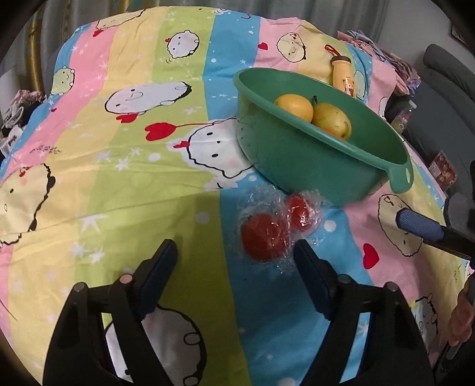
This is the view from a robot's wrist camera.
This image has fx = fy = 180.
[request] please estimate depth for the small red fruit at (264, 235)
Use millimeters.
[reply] Somewhere near 111 millimeters.
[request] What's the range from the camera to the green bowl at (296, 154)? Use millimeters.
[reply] The green bowl at (296, 154) sits about 119 millimeters away.
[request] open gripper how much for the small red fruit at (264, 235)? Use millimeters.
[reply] Looks like 31 millimeters.
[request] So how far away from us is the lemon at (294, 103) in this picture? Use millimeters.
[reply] Its depth is about 212 millimeters.
